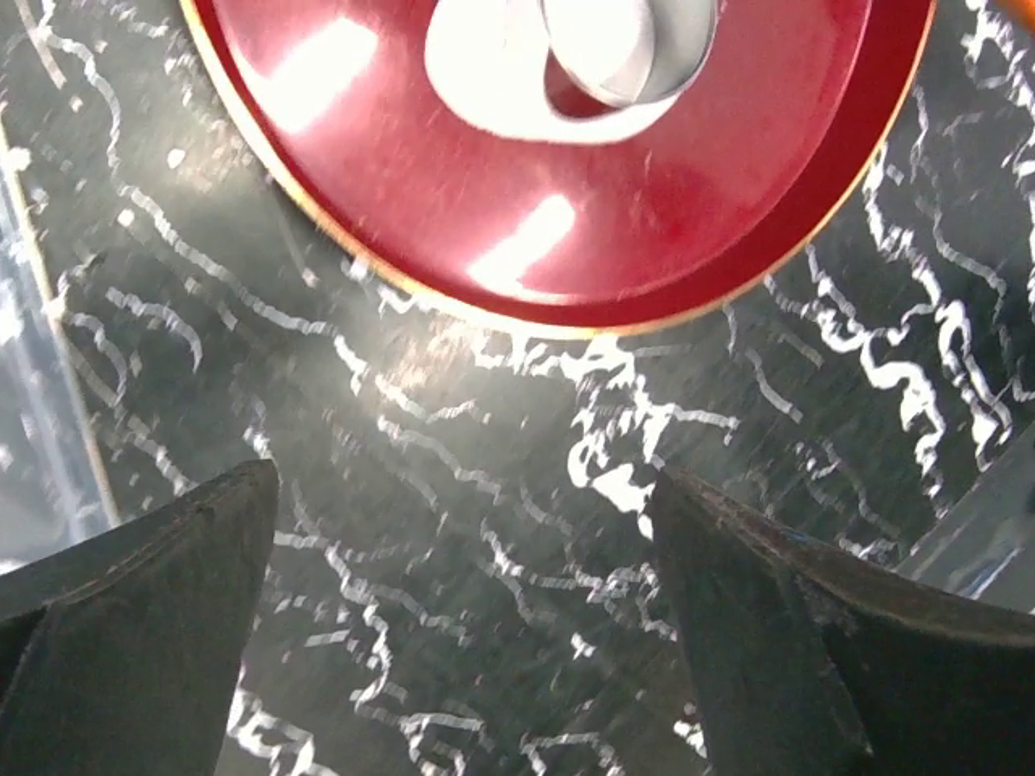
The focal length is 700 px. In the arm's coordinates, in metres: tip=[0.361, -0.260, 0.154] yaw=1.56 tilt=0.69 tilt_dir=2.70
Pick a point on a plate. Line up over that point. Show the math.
Plate: at (704, 210)
Where the gripper would land: (349, 353)
Gap right in the image ≈ 0.156 m
Gap up in the image ≈ 0.054 m
Image right, in the arm's axes = (cos(yaw), sin(yaw)) = (cos(1.56), sin(1.56)) = (0.011, 1.000)
Image up, in the arm's axes = (-sin(yaw), cos(yaw)) = (-1.000, 0.011)
Move = gap right · image right + gap up · image up = 0.156 · (0.011, 1.000) + 0.054 · (-1.000, 0.011) = (-0.052, 0.157) m
Target = tip + move = (0.361, -0.260) + (-0.052, 0.157) = (0.309, -0.103) m
Length of the move = √((-0.052)² + 0.157²) = 0.165 m
Lined up before moving (within 0.02 m)? 0.165 ≥ 0.02, so no
